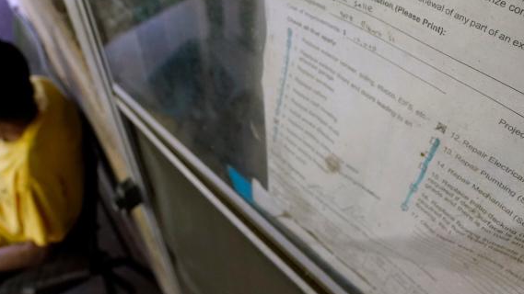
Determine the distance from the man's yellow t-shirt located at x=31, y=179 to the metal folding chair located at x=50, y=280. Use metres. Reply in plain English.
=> About 0.263 m apart.
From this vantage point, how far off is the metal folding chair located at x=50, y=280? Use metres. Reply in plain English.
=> About 1.132 m.
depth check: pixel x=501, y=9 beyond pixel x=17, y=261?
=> no
